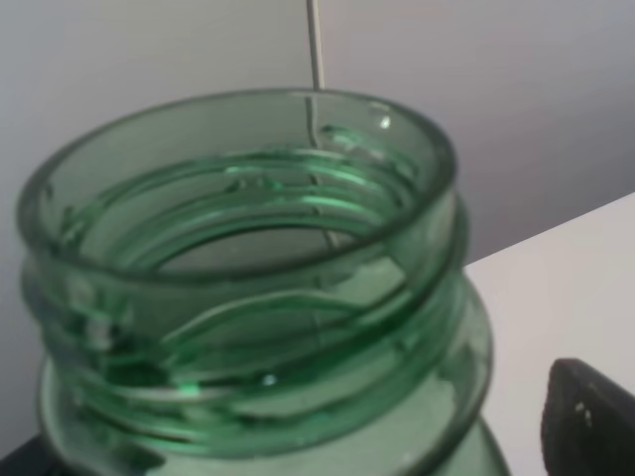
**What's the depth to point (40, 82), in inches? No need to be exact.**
Approximately 14 in.

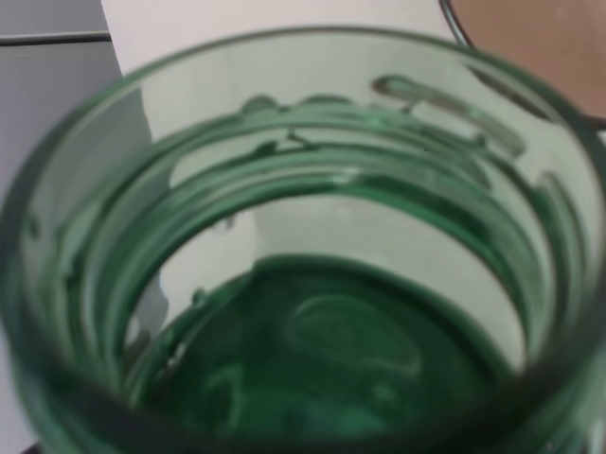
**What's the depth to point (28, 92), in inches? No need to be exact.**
Approximately 17 in.

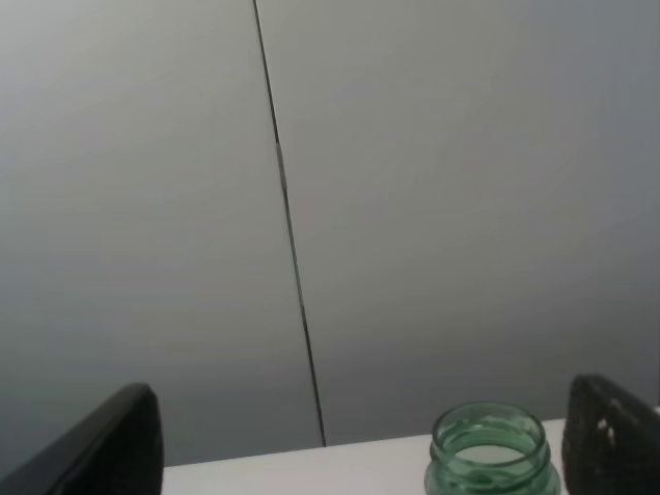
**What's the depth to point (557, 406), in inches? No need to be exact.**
Approximately 29 in.

